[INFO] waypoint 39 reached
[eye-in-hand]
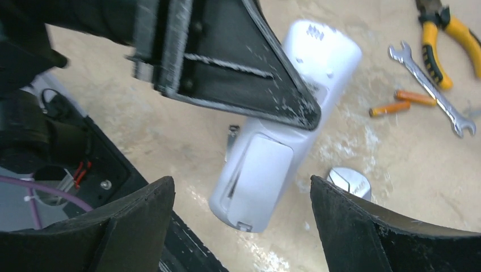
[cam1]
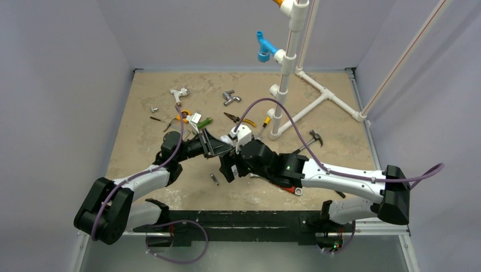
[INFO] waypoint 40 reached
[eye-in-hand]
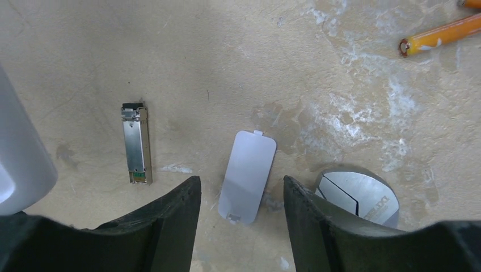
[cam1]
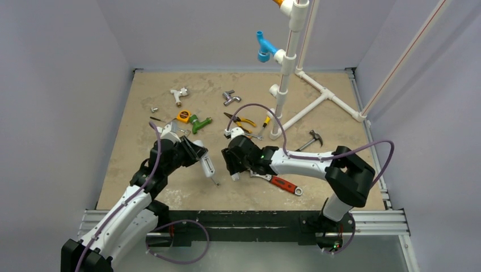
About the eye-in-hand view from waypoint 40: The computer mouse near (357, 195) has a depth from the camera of 14.4 centimeters.
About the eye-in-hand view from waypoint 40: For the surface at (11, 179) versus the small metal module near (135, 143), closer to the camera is the surface at (11, 179).
